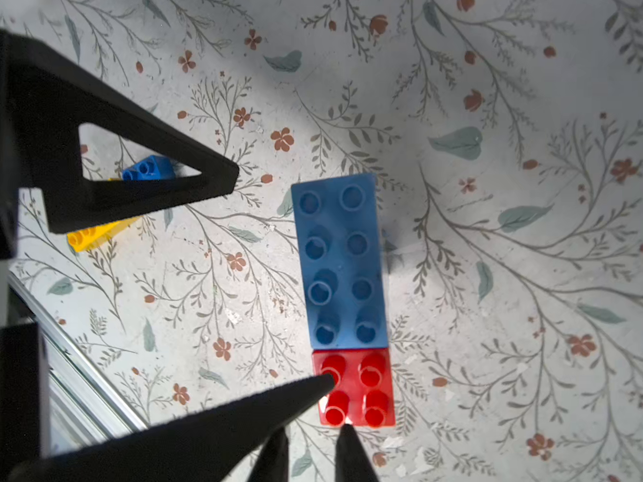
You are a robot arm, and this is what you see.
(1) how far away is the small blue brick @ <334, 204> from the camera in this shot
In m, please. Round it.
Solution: Somewhere near 0.12 m.
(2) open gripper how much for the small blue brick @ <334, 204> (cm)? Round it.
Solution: Probably around 3 cm.
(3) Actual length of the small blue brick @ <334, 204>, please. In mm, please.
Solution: Probably 63 mm.
